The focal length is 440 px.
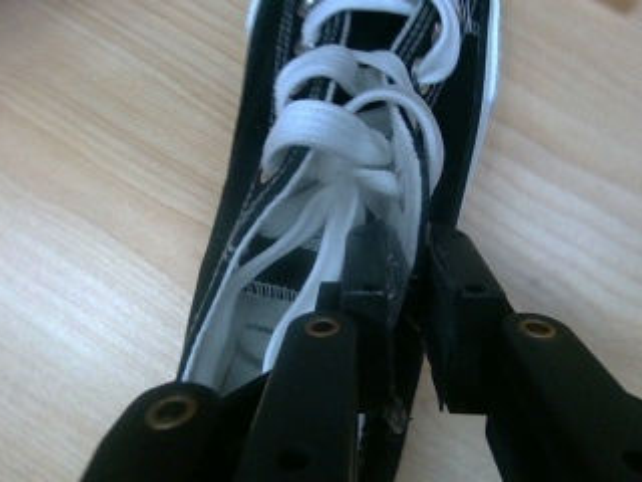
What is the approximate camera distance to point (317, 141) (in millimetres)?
98

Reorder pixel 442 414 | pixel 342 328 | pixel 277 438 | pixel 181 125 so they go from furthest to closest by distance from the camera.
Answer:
1. pixel 181 125
2. pixel 442 414
3. pixel 342 328
4. pixel 277 438

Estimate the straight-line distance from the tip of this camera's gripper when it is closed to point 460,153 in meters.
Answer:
0.05

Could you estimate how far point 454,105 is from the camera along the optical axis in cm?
13.3

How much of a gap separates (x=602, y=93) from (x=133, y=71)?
19.5cm

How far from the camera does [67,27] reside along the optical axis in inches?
7.40

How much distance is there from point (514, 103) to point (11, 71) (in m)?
0.20

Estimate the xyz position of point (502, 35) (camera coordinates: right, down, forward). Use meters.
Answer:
(0.078, -0.088, 0.179)

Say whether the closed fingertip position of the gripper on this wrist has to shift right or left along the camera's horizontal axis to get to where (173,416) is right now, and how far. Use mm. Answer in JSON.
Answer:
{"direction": "left", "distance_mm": 39}

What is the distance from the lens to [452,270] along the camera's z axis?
0.08 meters

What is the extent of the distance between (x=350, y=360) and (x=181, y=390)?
0.02m

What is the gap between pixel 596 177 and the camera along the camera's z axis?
0.17 m

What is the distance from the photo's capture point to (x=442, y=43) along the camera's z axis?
11.9 centimetres

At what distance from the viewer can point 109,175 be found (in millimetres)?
176

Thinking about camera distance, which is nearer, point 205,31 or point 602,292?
point 602,292

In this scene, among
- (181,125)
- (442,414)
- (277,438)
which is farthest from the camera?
(181,125)

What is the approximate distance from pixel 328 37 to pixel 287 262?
0.219 ft

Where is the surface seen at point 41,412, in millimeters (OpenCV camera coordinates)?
(-98, 61, 162)

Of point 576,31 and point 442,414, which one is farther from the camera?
point 576,31

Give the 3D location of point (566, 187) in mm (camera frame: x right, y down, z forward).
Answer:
(99, -22, 168)

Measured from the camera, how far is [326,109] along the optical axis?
98 mm

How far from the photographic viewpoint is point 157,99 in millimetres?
181

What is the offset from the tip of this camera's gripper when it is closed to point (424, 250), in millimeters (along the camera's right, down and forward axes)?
(5, -4, -13)

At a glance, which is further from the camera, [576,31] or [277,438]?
[576,31]

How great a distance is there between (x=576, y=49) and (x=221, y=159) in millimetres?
157

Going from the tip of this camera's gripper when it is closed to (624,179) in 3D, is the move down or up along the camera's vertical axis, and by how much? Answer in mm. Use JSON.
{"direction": "up", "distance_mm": 32}
